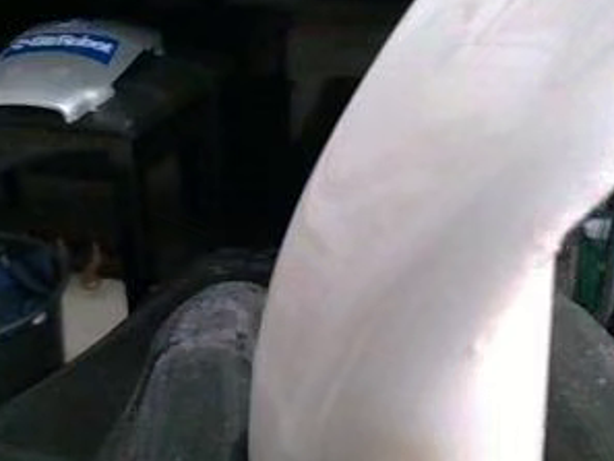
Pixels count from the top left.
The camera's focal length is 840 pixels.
The estimated depth of point <139, 85> from the camera is 96 centimeters.
Measured in 3D, the distance from point <129, 323> to point <422, 226> is 88 centimeters.
Point <439, 216> and point <139, 85> are 93 centimeters apart.
Between point <73, 139> and point <114, 89>, the distance is 8 centimeters.
In this image, the depth of point <439, 216> is roughly 7 centimeters.
Looking at point <422, 226> and point <73, 139>, the one further back is point <73, 139>.
The range from the camera to point <129, 323> is 92 centimeters.
